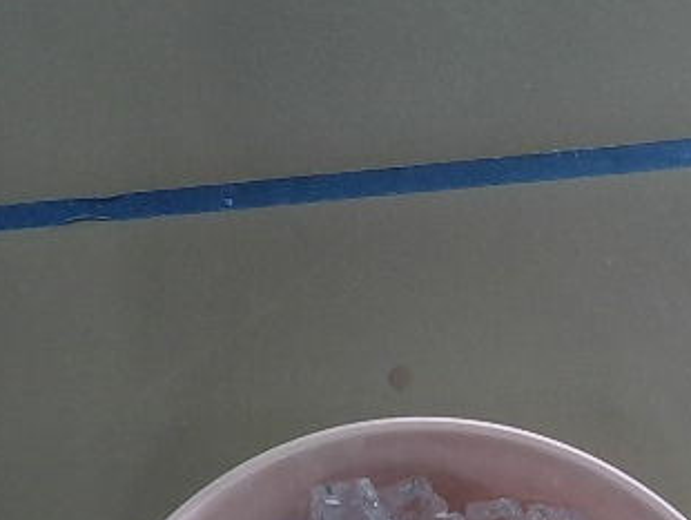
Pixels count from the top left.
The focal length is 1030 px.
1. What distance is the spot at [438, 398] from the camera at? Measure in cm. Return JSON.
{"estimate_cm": 37.0}
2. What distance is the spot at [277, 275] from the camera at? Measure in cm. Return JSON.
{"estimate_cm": 38.4}
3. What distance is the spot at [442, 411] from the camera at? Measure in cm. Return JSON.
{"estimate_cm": 36.9}
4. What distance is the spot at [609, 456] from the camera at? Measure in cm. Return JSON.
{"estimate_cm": 35.8}
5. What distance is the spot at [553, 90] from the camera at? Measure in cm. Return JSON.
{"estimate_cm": 38.2}
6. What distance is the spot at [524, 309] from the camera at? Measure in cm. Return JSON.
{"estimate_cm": 37.0}
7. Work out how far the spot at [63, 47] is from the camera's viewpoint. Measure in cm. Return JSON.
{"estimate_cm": 40.9}
